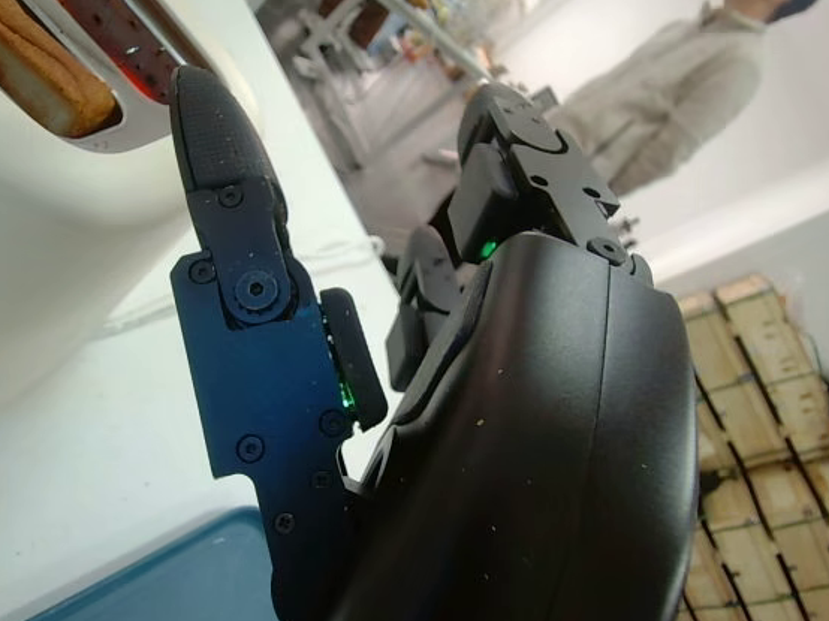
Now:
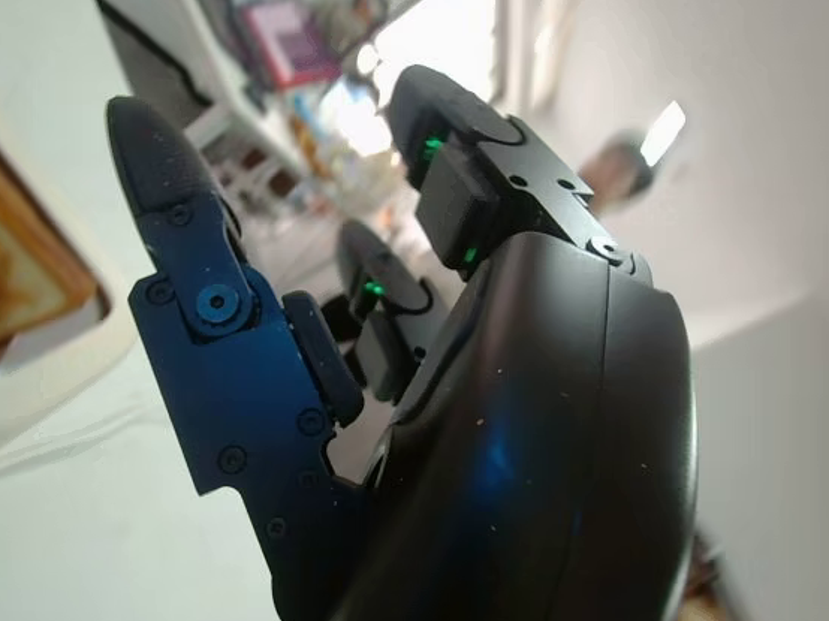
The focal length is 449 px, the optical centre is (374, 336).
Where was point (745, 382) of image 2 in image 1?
out of view
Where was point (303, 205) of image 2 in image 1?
[390, 52]
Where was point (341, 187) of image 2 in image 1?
[438, 12]
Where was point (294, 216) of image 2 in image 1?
[380, 67]
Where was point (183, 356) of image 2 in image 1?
on the gripper
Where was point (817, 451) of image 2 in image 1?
out of view
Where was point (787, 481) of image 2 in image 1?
out of view
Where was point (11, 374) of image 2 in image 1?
[128, 156]
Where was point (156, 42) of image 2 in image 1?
out of view
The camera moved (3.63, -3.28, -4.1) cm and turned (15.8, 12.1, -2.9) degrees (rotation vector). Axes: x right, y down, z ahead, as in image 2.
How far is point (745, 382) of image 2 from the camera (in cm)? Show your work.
Match in image 1: out of view, so can't triangulate
Estimated depth ≈ 258.2 cm
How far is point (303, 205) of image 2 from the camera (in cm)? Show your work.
Match in image 1: (390, 52)
Lens distortion: small
Corrected for the turn = (390, 52) rotated by (-15.8, -12.1, 2.9) degrees = (308, 200)
Disparity in x = 308 - 303 = 5 px, too small to triangulate
Estimated depth ≈ 310.6 cm
